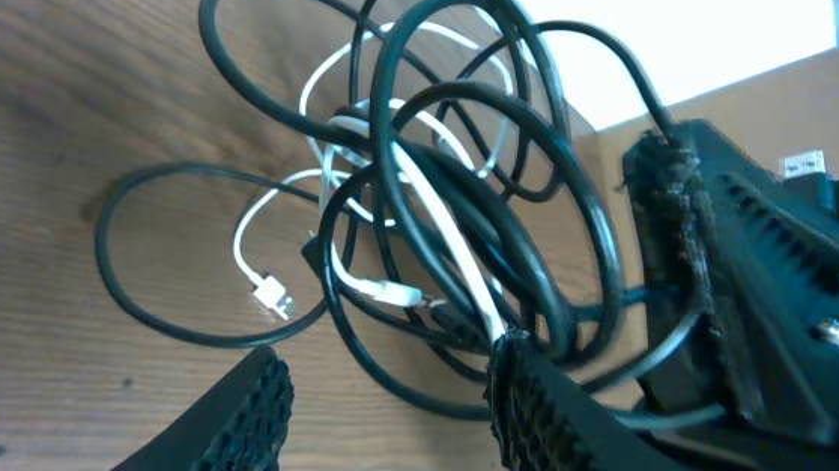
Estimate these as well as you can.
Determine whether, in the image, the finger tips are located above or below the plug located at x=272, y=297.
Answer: The finger tips appear below the plug located at x=272, y=297 in the image.
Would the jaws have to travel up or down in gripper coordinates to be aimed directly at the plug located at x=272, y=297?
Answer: You'd move down.
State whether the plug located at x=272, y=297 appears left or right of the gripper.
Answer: Should be left.
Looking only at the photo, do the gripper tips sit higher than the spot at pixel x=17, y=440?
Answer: Yes.
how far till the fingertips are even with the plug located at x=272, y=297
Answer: I'd say 174 millimetres.
